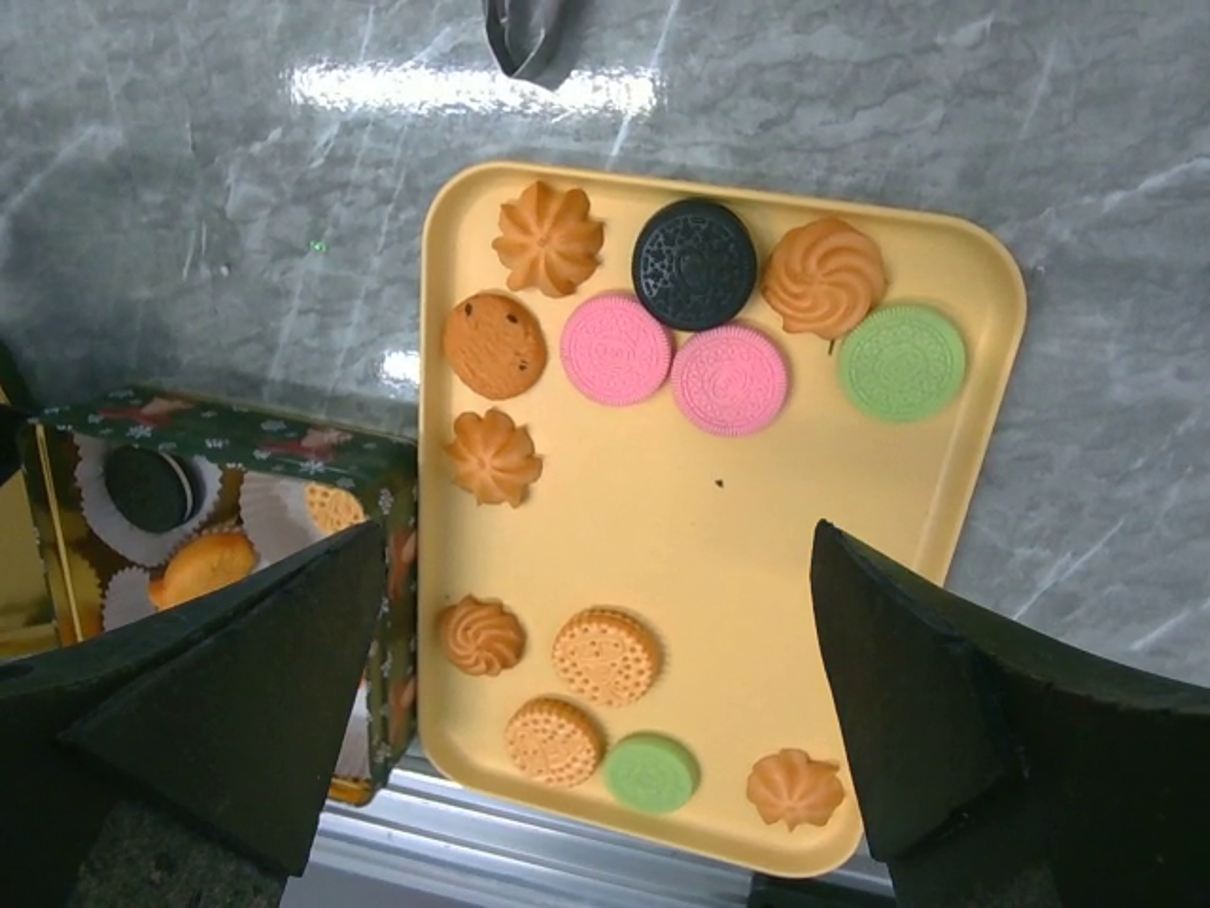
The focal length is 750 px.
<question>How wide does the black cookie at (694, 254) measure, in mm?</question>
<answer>~45 mm.</answer>
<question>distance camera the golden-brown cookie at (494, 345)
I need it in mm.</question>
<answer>~303 mm.</answer>
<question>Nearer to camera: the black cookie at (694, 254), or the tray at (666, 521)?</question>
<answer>The black cookie.</answer>
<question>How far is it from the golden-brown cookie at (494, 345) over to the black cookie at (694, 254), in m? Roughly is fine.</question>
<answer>~0.09 m.</answer>
